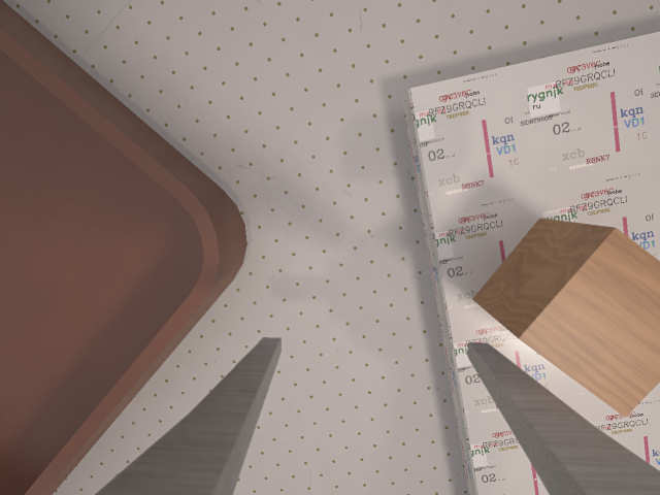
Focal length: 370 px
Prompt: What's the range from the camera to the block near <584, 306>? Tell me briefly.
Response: Approximately 0.129 m.

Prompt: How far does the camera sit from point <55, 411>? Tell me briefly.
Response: Roughly 0.223 m.

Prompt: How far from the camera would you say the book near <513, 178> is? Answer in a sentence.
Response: It's 0.172 m away.

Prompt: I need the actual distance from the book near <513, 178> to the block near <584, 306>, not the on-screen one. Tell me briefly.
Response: roughly 0.068 m

